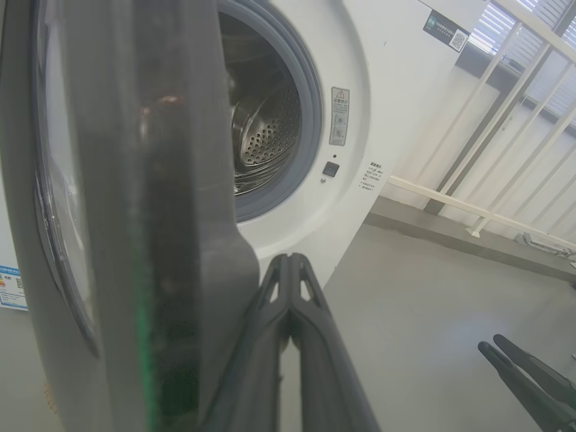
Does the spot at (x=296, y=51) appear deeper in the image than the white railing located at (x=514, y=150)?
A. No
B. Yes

A

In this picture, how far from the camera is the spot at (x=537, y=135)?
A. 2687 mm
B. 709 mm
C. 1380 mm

C

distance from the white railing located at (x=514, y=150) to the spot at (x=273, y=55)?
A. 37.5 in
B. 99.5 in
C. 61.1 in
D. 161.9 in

C

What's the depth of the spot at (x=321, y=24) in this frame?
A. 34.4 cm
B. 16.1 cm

A

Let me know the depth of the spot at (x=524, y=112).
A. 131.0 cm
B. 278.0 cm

A

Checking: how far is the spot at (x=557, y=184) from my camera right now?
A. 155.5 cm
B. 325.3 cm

A

